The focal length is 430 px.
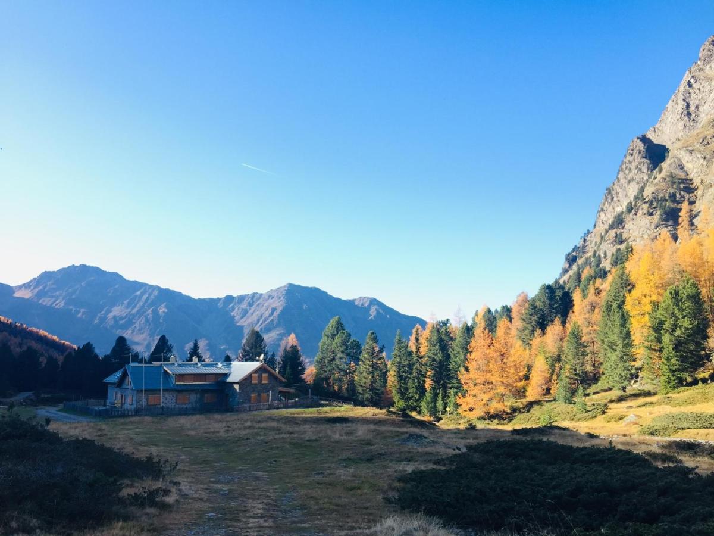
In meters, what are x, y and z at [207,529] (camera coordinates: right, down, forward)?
(-4.37, 7.62, 12.42)

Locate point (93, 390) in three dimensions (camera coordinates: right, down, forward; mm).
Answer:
(-48541, 22602, 78188)

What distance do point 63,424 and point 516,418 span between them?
55238mm

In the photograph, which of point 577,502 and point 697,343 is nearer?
point 577,502

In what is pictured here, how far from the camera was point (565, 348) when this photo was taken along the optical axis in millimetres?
71875

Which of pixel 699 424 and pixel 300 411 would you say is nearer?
pixel 699 424

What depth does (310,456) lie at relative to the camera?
26203 mm

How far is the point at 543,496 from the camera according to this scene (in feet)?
45.2

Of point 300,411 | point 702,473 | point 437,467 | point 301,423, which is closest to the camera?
point 702,473

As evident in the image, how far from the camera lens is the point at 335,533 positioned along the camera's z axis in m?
12.0

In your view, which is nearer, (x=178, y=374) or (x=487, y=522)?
(x=487, y=522)

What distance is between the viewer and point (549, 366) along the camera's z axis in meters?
77.1

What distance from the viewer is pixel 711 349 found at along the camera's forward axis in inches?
2076

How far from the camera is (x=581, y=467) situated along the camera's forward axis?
57.9 ft

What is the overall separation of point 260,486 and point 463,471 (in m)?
8.92

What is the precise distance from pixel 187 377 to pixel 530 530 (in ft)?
183

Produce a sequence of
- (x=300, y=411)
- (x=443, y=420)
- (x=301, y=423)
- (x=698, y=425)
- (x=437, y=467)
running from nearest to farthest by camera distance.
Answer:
(x=437, y=467)
(x=698, y=425)
(x=301, y=423)
(x=300, y=411)
(x=443, y=420)

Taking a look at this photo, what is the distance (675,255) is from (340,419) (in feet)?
206

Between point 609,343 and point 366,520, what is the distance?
6494 cm

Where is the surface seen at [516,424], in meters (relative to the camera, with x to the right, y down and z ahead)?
(21.60, 21.20, 57.69)

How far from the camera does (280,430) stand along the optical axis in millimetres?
37062

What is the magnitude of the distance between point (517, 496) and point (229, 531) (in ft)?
30.1

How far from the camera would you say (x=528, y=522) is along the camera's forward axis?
11836 millimetres
